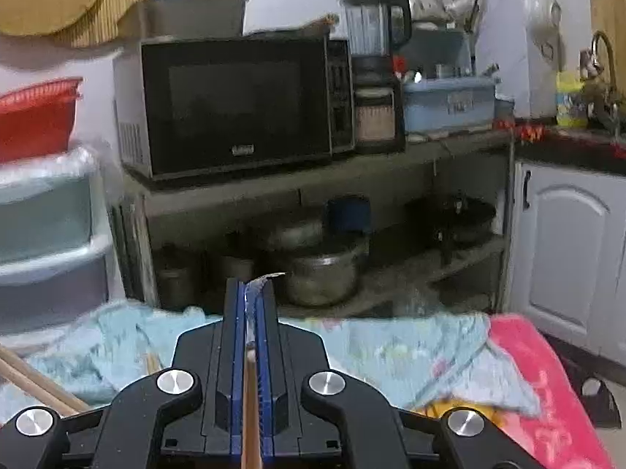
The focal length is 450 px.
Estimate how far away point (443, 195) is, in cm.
151.3
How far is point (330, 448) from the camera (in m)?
0.06
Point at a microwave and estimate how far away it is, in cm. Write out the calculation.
Position in the image: (197, 106)
Edges: (229, 39), (238, 171)
Size in the image = sqrt((238 - 229)^2 + (171 - 39)^2) = 132 px
Actual size ≈ 25.9 cm
Distance from the camera = focal length * actual size / size in the image = 450 * 25.9 / 132 = 88.3 cm
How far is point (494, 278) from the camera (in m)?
1.40
